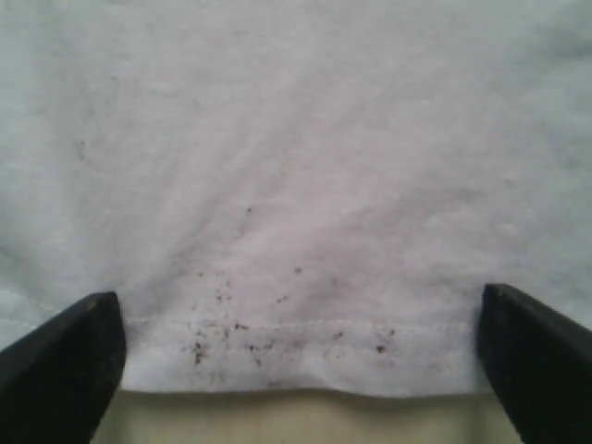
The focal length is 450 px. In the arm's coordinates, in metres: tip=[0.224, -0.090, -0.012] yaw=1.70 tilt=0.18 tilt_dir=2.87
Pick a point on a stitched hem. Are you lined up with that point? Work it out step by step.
Stitched hem: pixel (304, 356)
Going straight down, the gripper lands at: (300, 321)
Offset right in the picture ≈ 0.002 m
Offset up in the picture ≈ -0.008 m
Picture right, in the arm's axes = (cos(yaw), sin(yaw)) = (cos(1.70), sin(1.70)) = (-0.129, 0.992)
Picture up, in the arm's axes = (-sin(yaw), cos(yaw)) = (-0.992, -0.129)
Move = offset right × picture right + offset up × picture up = 0.002 × (-0.129, 0.992) + (-0.008) × (-0.992, -0.129) = (0.008, 0.003) m
Goal = tip + move = (0.224, -0.090) + (0.008, 0.003) = (0.232, -0.087) m
Length of the move = √(0.008² + 0.003²) = 0.009 m
Lined up (within 0.02 m)? 0.009 < 0.02, so yes
